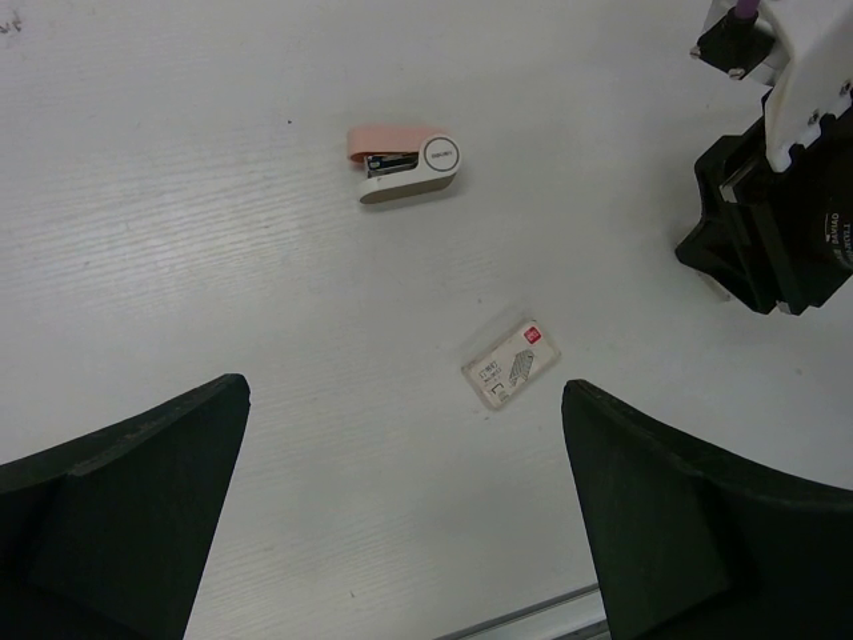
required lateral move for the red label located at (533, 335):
right
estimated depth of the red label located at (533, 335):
12.5 in
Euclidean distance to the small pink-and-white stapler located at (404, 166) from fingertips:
7.5 in
